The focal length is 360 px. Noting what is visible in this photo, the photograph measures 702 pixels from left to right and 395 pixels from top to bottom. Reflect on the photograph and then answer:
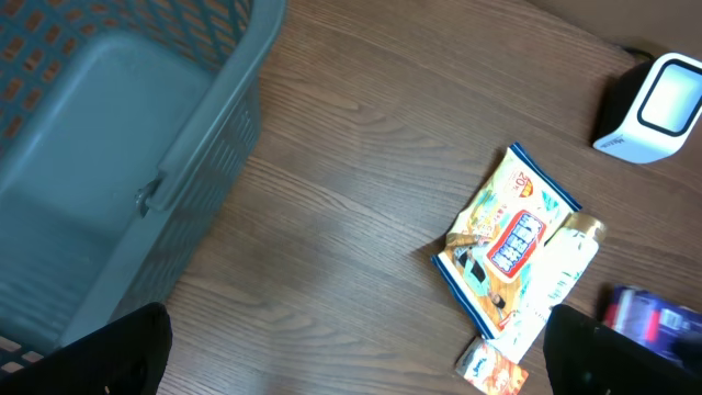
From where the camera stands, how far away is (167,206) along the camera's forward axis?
18.1cm

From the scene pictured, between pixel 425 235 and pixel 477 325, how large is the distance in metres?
0.127

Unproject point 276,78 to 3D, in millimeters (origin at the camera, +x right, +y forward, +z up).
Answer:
(-100, 471, 159)

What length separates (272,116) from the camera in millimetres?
466

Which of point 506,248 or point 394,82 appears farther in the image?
point 394,82

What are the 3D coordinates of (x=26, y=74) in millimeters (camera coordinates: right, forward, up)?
(-340, 369, 130)

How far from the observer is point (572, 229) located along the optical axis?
45.9cm

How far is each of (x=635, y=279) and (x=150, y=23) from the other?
703 millimetres

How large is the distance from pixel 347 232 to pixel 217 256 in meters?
0.165

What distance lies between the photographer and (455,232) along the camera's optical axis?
47.6 cm

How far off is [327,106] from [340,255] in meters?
0.196

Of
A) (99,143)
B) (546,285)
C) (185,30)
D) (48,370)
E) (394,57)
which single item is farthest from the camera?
(394,57)

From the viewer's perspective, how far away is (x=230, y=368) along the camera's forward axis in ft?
1.431

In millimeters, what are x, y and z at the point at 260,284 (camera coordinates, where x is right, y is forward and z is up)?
(-115, 448, -108)

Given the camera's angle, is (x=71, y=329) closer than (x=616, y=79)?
Yes

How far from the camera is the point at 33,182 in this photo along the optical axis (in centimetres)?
40.2

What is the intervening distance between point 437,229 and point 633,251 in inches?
11.60

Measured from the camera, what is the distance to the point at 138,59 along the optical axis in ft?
1.398

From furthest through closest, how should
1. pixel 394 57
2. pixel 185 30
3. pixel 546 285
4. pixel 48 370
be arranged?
pixel 394 57, pixel 546 285, pixel 185 30, pixel 48 370

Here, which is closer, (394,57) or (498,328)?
(498,328)

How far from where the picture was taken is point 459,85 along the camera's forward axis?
499 millimetres

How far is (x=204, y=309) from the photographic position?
438 millimetres

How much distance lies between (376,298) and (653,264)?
0.407m
